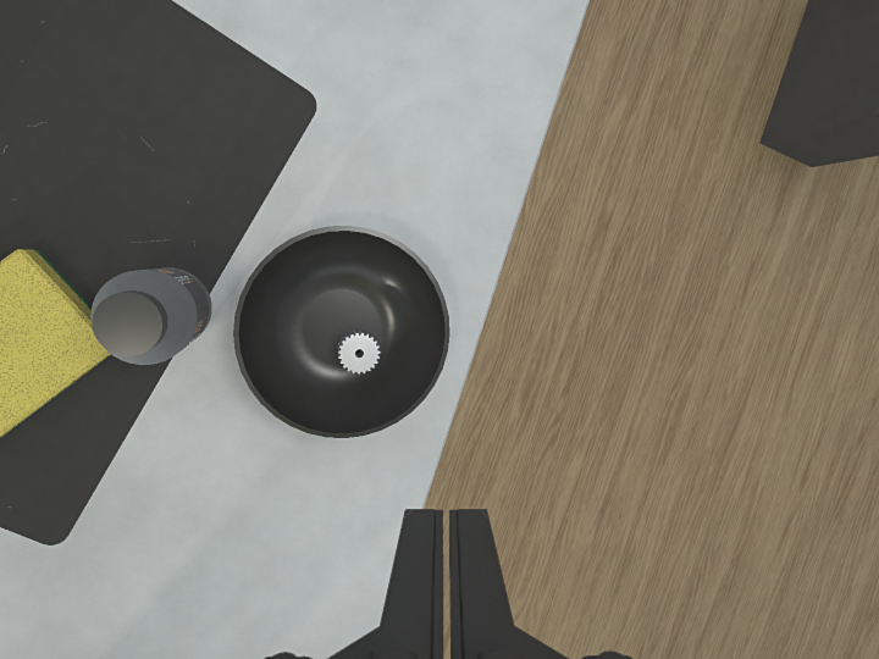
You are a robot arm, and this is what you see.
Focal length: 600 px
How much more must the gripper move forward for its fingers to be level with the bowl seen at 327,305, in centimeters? 27.6 centimeters
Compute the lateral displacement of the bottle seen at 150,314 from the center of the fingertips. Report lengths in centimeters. left by 13.7 centimeters
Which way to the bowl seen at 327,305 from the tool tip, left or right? left
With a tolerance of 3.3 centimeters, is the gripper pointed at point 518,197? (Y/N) N
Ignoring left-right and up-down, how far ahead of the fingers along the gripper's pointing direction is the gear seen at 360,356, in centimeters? 25.7 centimeters
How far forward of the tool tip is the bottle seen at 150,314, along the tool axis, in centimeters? 16.5 centimeters
